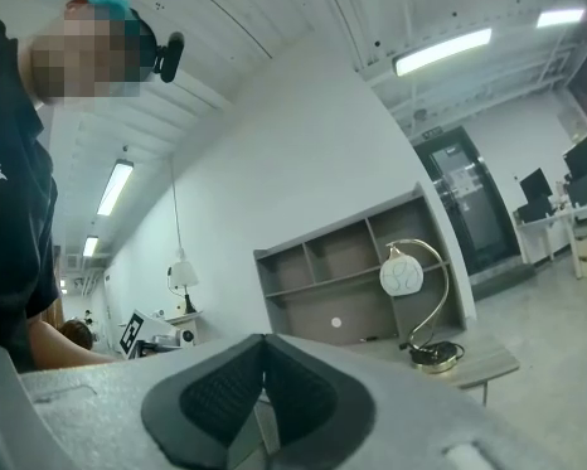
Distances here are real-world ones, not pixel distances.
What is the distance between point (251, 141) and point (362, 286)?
1.237 meters

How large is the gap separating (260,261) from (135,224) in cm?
263.5

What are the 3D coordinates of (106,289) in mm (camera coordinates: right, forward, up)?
(-4557, 3272, -1355)

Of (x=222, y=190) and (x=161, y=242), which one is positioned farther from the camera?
(x=161, y=242)

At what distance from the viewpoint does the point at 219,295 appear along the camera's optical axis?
1.379 m

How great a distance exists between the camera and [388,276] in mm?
563

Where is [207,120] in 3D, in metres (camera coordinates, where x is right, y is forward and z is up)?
(-0.847, 1.648, 1.185)

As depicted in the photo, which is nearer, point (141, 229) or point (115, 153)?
point (115, 153)

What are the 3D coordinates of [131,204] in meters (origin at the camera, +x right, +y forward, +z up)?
(-2.585, 2.404, 0.508)

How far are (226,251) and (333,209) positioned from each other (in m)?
0.841

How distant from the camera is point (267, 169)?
1.248 meters

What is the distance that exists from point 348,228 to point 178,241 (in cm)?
162.9

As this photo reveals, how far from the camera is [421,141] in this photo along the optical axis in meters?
2.895

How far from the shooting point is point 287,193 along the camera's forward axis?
1165 millimetres

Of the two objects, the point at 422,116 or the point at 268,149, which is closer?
the point at 268,149

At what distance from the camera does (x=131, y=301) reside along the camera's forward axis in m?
2.336

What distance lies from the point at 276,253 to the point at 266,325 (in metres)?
0.496

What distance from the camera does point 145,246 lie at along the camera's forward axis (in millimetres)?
2131

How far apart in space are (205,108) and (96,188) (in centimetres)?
191.4

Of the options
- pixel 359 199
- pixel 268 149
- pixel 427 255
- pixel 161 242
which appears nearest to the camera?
pixel 427 255

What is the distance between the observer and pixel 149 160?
1867mm

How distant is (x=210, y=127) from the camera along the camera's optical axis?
160.5cm

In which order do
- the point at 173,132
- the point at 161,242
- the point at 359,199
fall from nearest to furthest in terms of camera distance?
1. the point at 359,199
2. the point at 173,132
3. the point at 161,242
